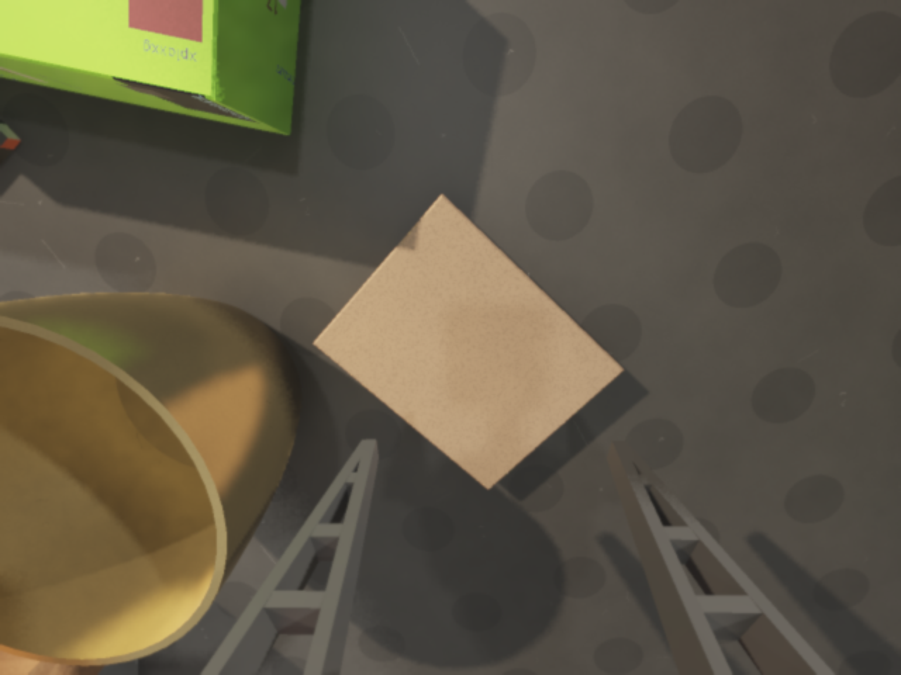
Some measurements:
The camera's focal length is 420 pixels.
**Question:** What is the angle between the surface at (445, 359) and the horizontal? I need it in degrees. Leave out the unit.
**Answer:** 0

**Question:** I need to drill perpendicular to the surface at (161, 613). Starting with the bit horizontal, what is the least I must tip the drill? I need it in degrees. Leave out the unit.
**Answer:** 2

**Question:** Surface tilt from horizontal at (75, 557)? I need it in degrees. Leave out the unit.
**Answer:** 85

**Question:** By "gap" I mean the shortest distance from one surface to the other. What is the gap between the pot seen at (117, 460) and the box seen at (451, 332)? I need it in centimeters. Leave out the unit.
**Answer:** 1.4

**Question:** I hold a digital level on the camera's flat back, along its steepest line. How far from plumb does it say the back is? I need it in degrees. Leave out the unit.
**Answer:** 74

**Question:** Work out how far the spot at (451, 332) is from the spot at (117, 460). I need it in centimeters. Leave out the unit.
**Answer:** 15.9

